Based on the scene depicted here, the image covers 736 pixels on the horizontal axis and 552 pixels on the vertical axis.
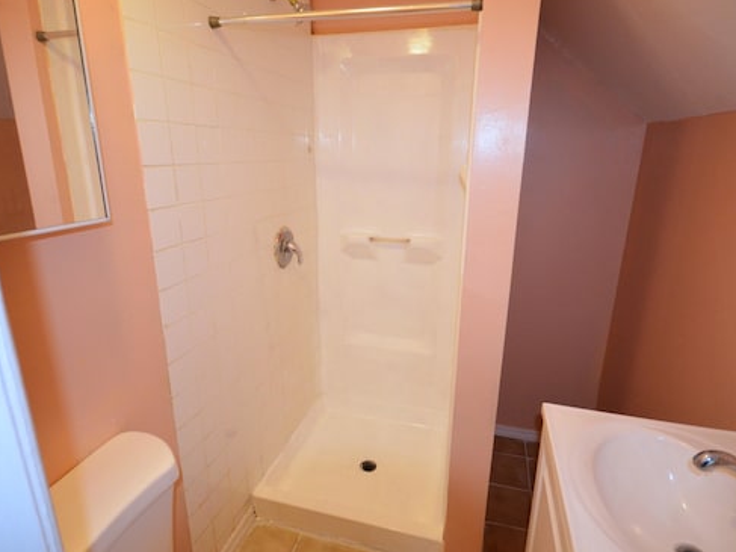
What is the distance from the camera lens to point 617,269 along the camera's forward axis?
1964 millimetres

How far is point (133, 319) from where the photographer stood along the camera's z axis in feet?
3.30

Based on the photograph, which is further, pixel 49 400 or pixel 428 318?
pixel 428 318

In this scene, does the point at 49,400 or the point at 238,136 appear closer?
the point at 49,400

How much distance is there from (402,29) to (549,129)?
82 centimetres

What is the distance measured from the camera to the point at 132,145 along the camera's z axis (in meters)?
0.96

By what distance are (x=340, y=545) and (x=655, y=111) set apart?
215 cm

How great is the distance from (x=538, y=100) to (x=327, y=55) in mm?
1031

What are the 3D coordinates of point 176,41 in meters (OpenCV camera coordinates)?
(-0.55, -0.66, 1.08)

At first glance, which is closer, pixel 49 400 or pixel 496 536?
pixel 49 400

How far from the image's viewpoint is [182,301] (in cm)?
118

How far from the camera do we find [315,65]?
196cm

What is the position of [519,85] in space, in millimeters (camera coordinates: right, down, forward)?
(387, -493, 1028)

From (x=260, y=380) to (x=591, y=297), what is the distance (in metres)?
1.65

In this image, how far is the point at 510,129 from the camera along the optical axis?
1.06m

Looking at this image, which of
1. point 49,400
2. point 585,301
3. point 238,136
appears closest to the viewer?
point 49,400

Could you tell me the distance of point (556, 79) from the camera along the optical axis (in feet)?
5.87

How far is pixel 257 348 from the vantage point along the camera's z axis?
1652mm

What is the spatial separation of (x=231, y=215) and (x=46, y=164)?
0.66 metres

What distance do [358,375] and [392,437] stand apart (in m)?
0.39

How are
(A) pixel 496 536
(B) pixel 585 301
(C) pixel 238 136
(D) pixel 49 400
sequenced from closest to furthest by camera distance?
1. (D) pixel 49 400
2. (C) pixel 238 136
3. (A) pixel 496 536
4. (B) pixel 585 301

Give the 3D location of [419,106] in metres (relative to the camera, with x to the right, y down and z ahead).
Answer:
(0.25, -0.83, 1.94)

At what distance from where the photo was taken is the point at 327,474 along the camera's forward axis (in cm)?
194
